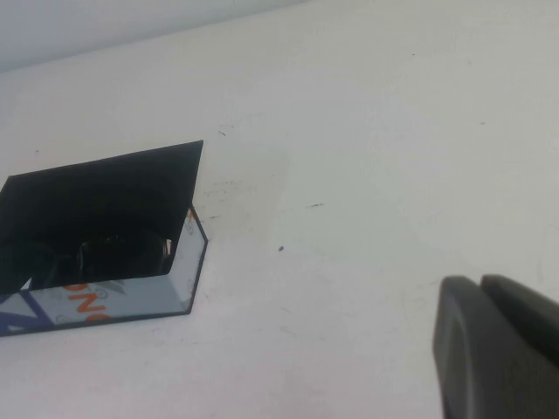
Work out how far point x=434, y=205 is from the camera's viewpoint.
I'd estimate 359 mm.
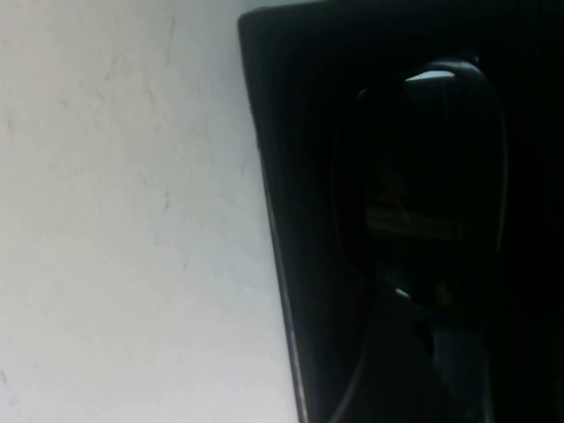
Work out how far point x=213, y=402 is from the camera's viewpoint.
I'd estimate 162 mm.
